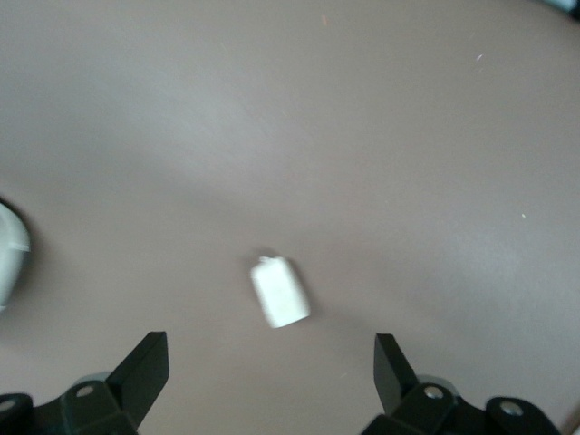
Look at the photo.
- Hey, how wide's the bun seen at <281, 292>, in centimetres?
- 5.0cm.
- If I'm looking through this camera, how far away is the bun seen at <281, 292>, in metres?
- 0.365m.
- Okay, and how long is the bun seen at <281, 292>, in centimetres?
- 7.5cm.
